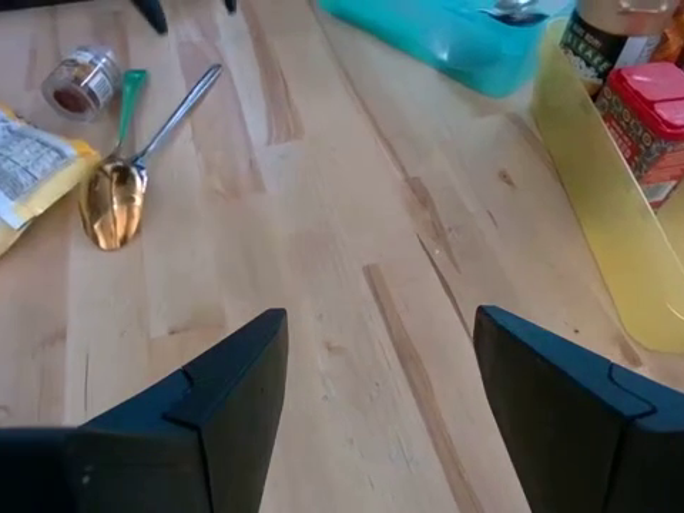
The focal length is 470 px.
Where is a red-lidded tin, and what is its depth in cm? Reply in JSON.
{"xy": [666, 121], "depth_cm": 26.2}
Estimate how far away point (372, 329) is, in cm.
27.2
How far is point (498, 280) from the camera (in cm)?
29.4
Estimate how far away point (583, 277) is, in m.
0.296
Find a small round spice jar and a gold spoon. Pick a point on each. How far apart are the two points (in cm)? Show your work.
Small round spice jar: at (83, 83), depth ~ 35.2 cm
Gold spoon: at (111, 194), depth ~ 31.2 cm
Offset in the image plane ~ 10.0 cm
Depth offset = 35.2 - 31.2 = 4.0 cm
Distance = sqrt(offset in the image plane**2 + depth offset**2) = sqrt(10.0**2 + 4.0**2) = 10.8 cm
